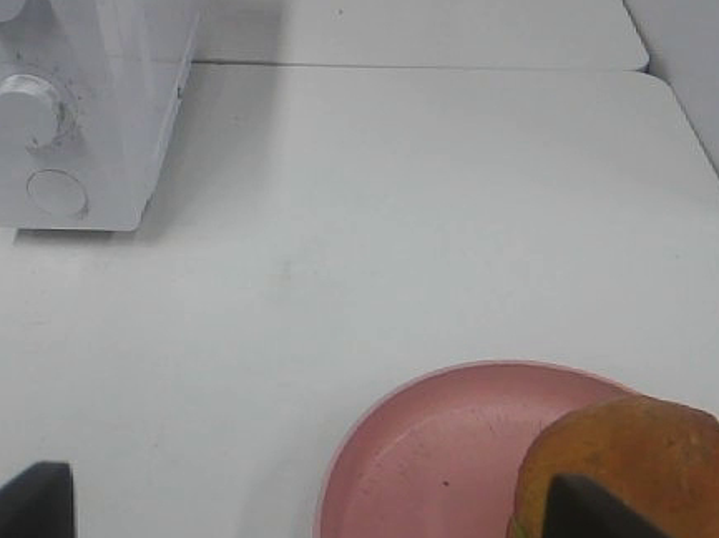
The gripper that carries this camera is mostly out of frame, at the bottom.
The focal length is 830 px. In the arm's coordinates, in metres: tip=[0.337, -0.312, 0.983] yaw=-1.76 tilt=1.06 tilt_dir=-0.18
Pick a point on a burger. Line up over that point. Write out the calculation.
Burger: at (668, 513)
Spot straight below the gripper: below the picture
Error right in the picture ≈ 0.125 m
Error up in the picture ≈ 0.078 m
Picture right, in the arm's axes = (cos(yaw), sin(yaw)) = (cos(-1.76), sin(-1.76)) = (-0.188, -0.982)
Picture up, in the arm's axes = (-sin(yaw), cos(yaw)) = (0.982, -0.188)
Move = error right × picture right + error up × picture up = 0.125 × (-0.188, -0.982) + 0.078 × (0.982, -0.188) = (0.053, -0.137) m
Target = tip + move = (0.337, -0.312) + (0.053, -0.137) = (0.390, -0.449) m
Length of the move = √(0.053² + (-0.137)²) = 0.147 m
Lined up before the move (within 0.02 m)? 0.147 ≥ 0.02, so no
